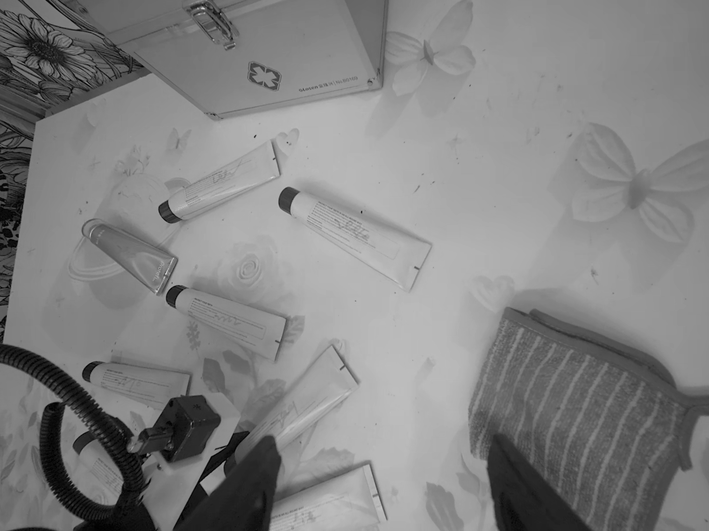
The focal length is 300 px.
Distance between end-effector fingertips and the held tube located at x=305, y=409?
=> 26 centimetres.
